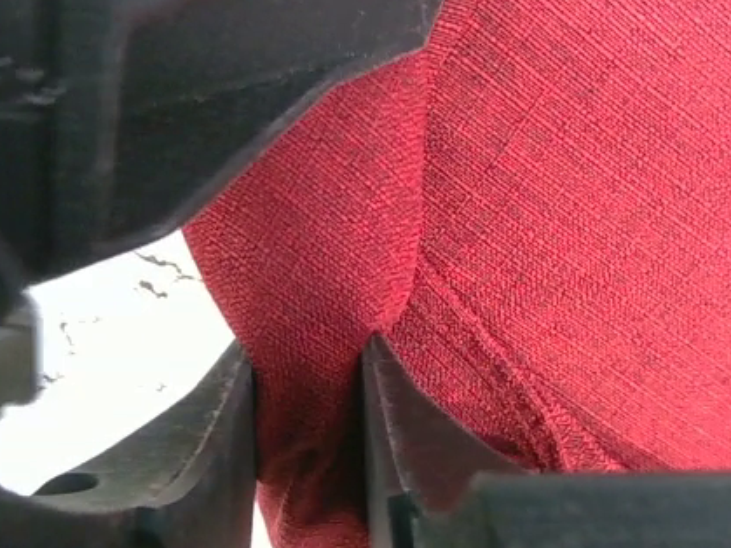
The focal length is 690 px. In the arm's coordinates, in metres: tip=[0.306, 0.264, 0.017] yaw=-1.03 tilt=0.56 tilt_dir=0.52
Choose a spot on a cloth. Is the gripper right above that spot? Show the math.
Cloth: pixel (606, 208)
Where the gripper would land: (313, 354)
Offset right in the picture ≈ 0.062 m
Offset up in the picture ≈ 0.031 m
Picture right, in the arm's axes = (cos(yaw), sin(yaw)) = (cos(-1.03), sin(-1.03)) = (0.515, -0.857)
Picture up, in the arm's axes = (-sin(yaw), cos(yaw)) = (0.857, 0.515)
Move = offset right × picture right + offset up × picture up = 0.062 × (0.515, -0.857) + 0.031 × (0.857, 0.515) = (0.058, -0.037) m
New position = tip + move = (0.306, 0.264) + (0.058, -0.037) = (0.364, 0.227) m
Distance to move = √(0.058² + (-0.037)²) = 0.069 m
Lined up (within 0.02 m)? 0.069 ≥ 0.02, so no
